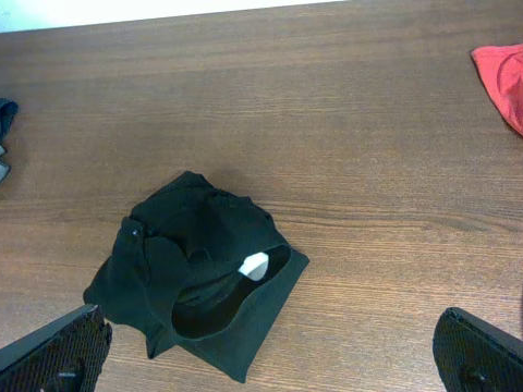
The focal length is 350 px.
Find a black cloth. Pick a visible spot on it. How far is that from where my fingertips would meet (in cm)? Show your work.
Where the fingertips would meet: at (269, 325), depth ~ 9.5 cm
Black cloth: at (170, 289), depth ~ 34.7 cm
Forward = object depth - fingertip depth = 34.7 - 9.5 = 25.2 cm
Right of the fingertips ~ -9.8 cm
Down from the fingertips ~ 5.7 cm
Distance = sqrt(forward**2 + right**2 + down**2) = sqrt(25.2**2 + (-9.8)**2 + 5.7**2) = 27.6 cm
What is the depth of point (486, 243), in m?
0.388
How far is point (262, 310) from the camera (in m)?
0.359
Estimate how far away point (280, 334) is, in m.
0.380
